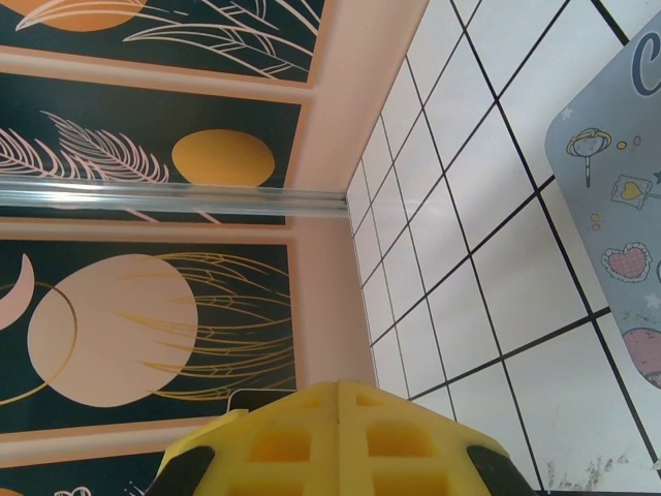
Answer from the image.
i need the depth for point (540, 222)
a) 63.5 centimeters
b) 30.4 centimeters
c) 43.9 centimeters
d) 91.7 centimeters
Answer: b) 30.4 centimeters
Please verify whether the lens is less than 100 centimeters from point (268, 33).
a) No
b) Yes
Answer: b) Yes
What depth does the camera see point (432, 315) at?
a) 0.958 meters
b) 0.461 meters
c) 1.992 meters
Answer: b) 0.461 meters
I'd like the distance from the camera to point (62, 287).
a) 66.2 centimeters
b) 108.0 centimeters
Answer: a) 66.2 centimeters
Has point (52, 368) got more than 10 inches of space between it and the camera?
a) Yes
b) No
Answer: a) Yes
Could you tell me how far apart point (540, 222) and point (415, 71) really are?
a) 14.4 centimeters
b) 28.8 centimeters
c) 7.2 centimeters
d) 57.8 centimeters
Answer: b) 28.8 centimeters
